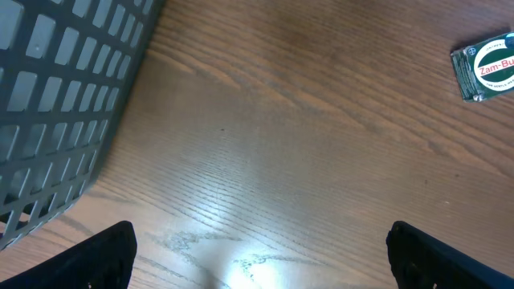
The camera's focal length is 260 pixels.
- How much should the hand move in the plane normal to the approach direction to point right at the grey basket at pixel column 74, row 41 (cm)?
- To center the grey basket at pixel column 74, row 41 on the tool axis, the gripper moves 13.0 cm left and 5.8 cm up.
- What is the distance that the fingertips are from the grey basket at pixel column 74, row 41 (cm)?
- The grey basket sits 18.9 cm from the gripper's fingertips.
